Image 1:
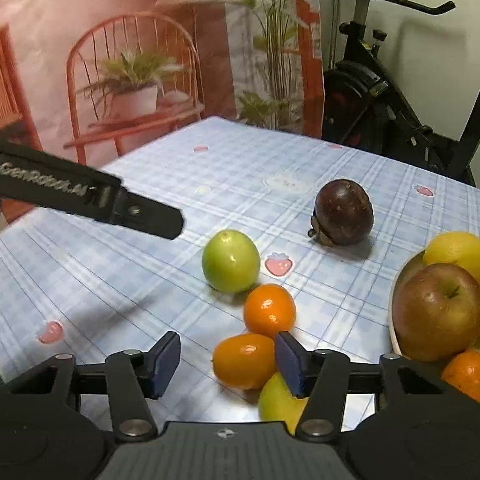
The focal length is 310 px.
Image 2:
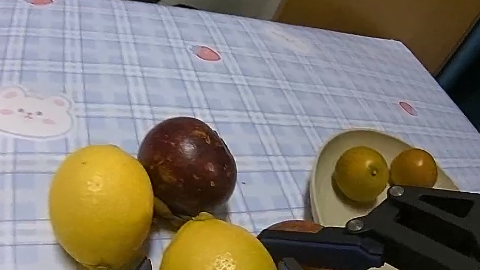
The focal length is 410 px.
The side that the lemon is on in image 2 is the left.
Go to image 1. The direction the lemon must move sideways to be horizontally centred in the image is left.
